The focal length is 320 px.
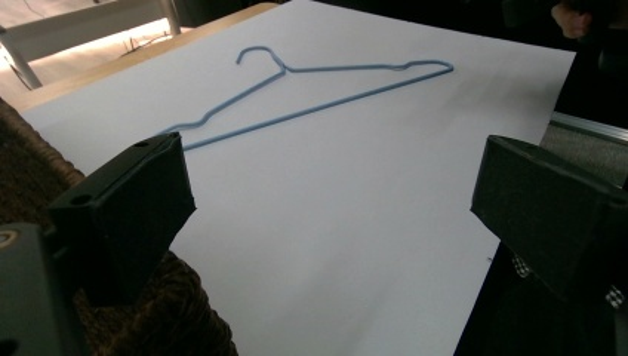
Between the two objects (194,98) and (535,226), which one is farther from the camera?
(194,98)

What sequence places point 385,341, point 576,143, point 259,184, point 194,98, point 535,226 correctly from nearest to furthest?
point 535,226
point 385,341
point 259,184
point 194,98
point 576,143

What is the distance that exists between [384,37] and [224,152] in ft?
1.112

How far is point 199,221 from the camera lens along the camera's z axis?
253mm

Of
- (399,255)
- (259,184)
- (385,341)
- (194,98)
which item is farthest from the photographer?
(194,98)

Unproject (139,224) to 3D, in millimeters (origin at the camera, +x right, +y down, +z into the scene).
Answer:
(-39, 10, 72)

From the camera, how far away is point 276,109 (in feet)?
1.210

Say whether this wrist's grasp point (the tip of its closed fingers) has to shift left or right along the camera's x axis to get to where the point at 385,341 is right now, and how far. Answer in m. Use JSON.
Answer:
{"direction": "right", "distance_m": 0.037}

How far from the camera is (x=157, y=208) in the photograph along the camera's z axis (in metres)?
0.078

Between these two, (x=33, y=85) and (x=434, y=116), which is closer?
(x=434, y=116)

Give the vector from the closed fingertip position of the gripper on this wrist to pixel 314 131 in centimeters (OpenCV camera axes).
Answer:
(-0.4, -4.4, 22.9)

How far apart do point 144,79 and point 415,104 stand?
0.351m

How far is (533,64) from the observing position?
433 mm

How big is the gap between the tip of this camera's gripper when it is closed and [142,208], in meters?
0.057

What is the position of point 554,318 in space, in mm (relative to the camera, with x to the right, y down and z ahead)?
(148, 86, 196)

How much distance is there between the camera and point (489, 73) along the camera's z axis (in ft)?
1.375

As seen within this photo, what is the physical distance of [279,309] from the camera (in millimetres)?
202

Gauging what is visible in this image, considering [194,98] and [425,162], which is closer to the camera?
[425,162]

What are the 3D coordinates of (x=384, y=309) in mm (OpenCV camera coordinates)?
(44, 82, 201)

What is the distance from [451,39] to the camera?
497 mm

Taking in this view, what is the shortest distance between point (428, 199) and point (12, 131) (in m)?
0.265

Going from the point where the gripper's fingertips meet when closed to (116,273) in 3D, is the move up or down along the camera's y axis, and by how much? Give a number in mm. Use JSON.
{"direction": "down", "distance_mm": 24}

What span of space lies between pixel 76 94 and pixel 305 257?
0.380 meters

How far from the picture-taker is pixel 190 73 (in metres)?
0.436

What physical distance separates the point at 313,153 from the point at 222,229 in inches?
4.46

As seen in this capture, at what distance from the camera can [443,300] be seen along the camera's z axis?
0.672 ft

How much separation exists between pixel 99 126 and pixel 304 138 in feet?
0.740
